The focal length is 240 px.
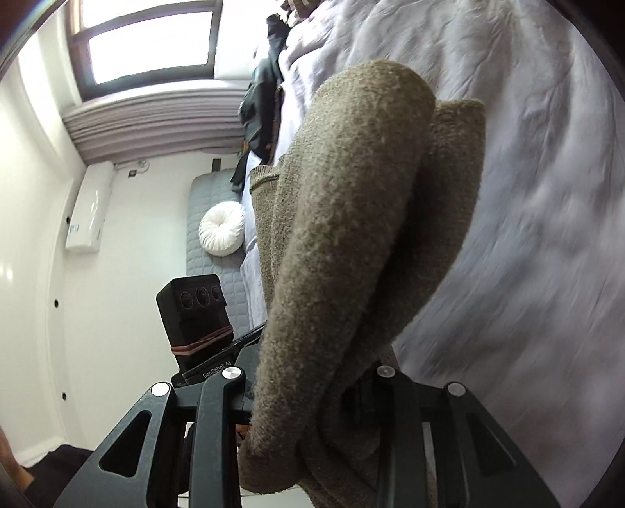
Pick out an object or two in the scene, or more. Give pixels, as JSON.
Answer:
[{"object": "bedspread", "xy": [547, 195]}, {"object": "bunched brown sweater", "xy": [351, 234]}]

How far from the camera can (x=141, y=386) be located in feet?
3.965

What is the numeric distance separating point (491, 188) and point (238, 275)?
142.7 centimetres

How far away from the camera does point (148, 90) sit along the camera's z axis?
1062 mm

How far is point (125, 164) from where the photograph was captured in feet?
5.204

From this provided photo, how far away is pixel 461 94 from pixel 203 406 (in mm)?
229

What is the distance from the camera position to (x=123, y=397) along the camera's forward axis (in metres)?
1.127

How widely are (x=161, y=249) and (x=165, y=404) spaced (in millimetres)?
1804

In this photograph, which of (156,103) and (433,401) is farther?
(156,103)

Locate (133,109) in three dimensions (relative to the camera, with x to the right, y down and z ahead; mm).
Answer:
(-1271, -1146, 1117)

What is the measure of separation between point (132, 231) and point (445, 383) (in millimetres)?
2023

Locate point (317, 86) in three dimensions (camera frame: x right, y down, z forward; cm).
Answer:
(1.9, -32.9, 35.0)

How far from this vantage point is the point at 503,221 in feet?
0.352

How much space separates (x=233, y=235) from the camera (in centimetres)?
138.0

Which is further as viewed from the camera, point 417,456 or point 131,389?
point 131,389

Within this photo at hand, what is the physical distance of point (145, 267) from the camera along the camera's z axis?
4.792 feet

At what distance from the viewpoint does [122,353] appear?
4.017 feet

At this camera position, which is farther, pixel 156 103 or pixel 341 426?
pixel 156 103
